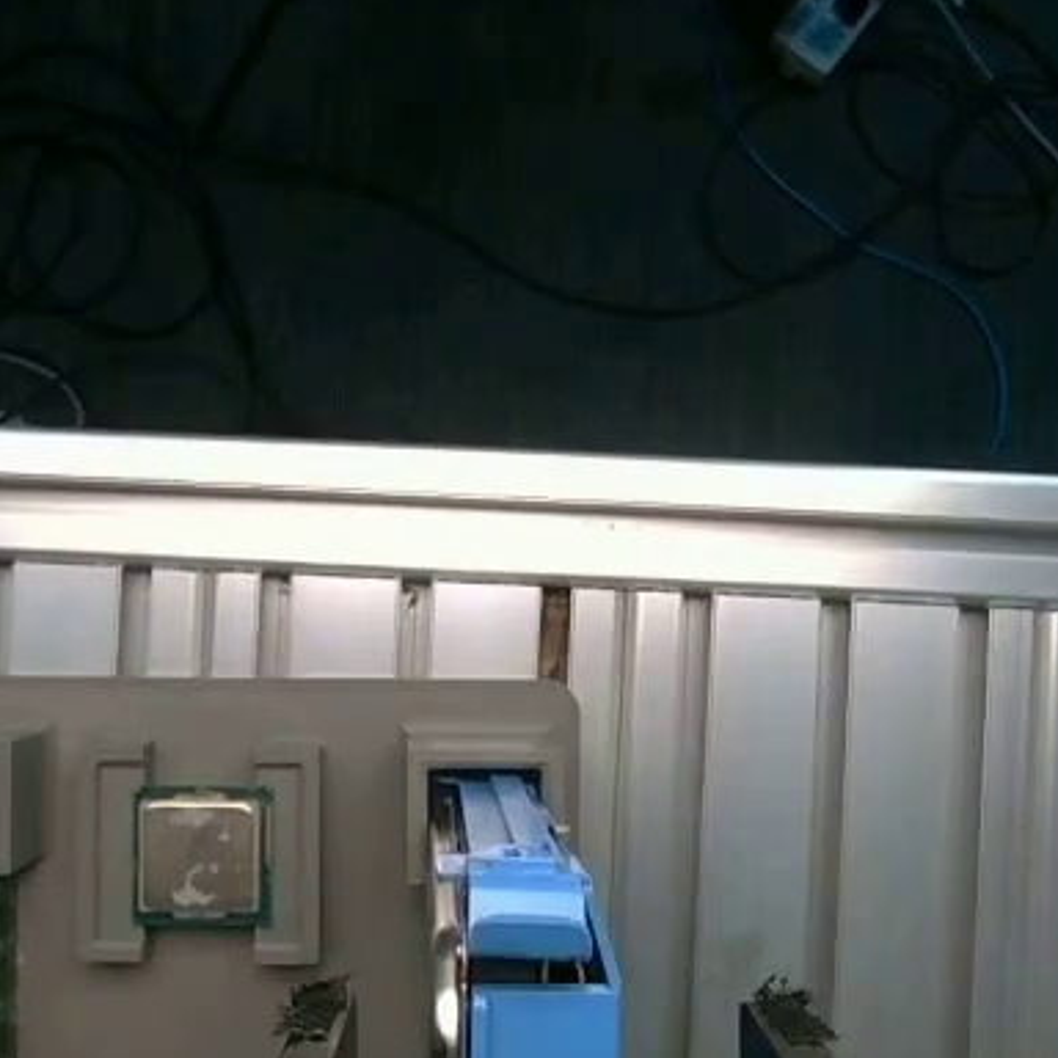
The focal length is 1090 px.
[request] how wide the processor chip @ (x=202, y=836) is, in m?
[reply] 0.033 meters
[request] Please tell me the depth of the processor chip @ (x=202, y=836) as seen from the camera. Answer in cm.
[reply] 28.9 centimeters
